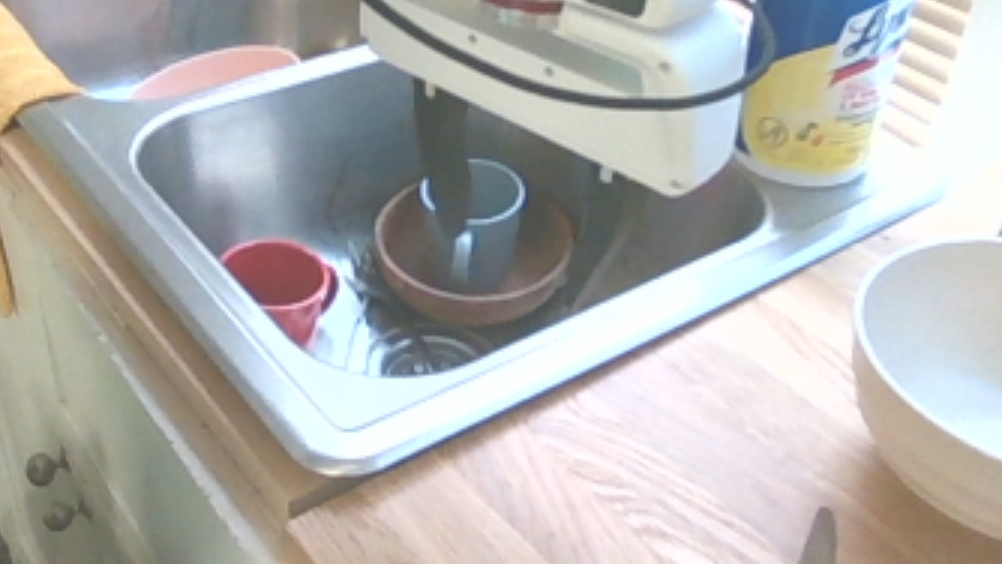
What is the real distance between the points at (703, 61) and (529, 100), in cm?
9.4
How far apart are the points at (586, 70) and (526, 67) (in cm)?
3.2
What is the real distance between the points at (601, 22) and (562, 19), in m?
0.029
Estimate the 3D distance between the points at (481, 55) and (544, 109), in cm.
3.9
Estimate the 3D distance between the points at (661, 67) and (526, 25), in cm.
6.9
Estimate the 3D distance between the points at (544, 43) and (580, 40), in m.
0.019
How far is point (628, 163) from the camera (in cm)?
49.5
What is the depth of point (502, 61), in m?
0.520
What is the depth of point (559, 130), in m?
0.514
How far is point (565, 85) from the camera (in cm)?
50.0
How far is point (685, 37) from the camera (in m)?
0.442
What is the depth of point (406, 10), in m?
0.549
